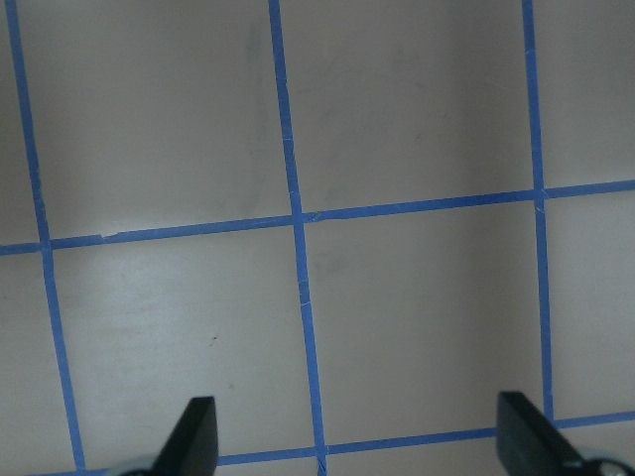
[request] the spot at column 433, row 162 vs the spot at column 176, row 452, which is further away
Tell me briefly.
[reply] The spot at column 433, row 162 is farther.
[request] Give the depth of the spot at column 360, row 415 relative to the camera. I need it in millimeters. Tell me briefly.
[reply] The depth is 470 millimetres.
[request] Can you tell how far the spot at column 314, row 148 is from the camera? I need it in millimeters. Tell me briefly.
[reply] Estimated at 442 millimetres.
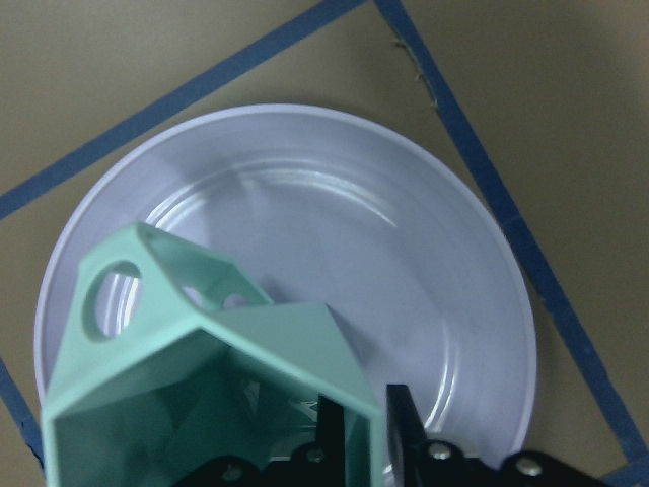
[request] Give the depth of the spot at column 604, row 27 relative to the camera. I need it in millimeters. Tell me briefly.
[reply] The depth is 194 millimetres.
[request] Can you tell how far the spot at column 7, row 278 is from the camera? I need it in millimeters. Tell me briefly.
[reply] Estimated at 221 millimetres.
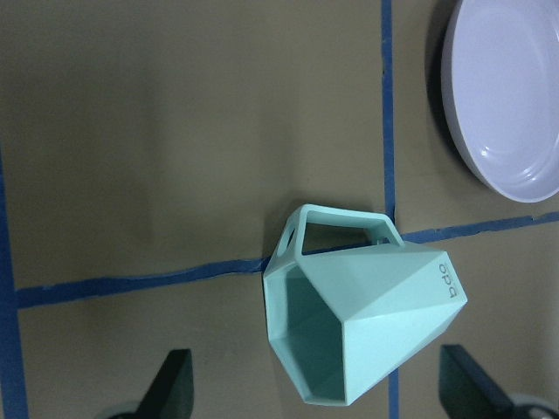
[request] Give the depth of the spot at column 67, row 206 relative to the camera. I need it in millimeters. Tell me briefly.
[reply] The depth is 202 millimetres.
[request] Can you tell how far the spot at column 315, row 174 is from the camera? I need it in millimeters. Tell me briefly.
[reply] Estimated at 269 millimetres.
